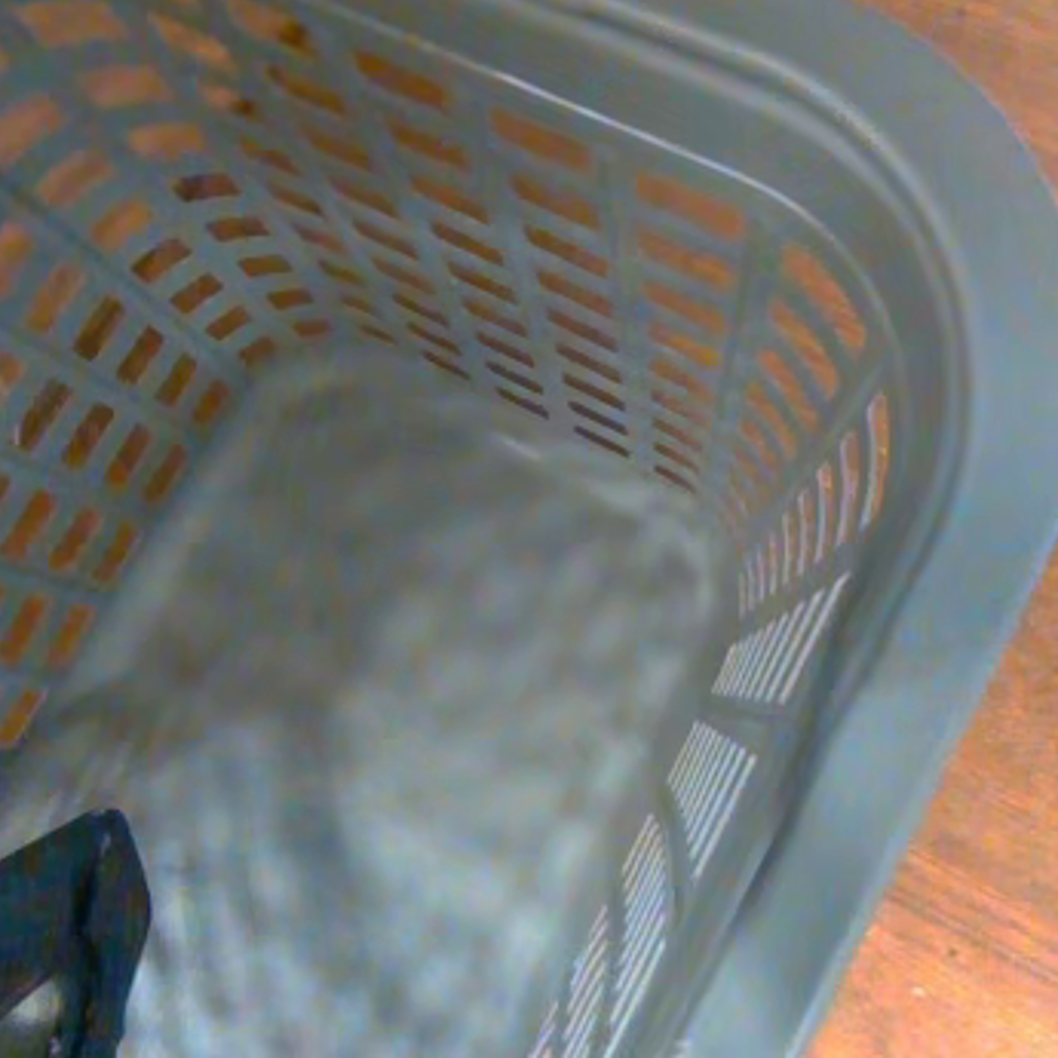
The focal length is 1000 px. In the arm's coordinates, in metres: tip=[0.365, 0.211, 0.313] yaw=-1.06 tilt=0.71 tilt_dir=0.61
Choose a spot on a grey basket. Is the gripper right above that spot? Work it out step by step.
Grey basket: pixel (62, 182)
Going straight down, the gripper lands at: (707, 784)
Error right in the picture ≈ -0.197 m
Error up in the picture ≈ 0.184 m
Picture right, in the arm's axes = (cos(yaw), sin(yaw)) = (cos(-1.06), sin(-1.06)) = (0.489, -0.872)
Picture up, in the arm's axes = (-sin(yaw), cos(yaw)) = (0.872, 0.489)
Move = error right × picture right + error up × picture up = -0.197 × (0.489, -0.872) + 0.184 × (0.872, 0.489) = (0.064, 0.262) m
Target = tip + move = (0.365, 0.211) + (0.064, 0.262) = (0.429, 0.473) m
Length of the move = √(0.064² + 0.262²) = 0.270 m
Lined up (within 0.02 m)? 0.270 ≥ 0.02, so no
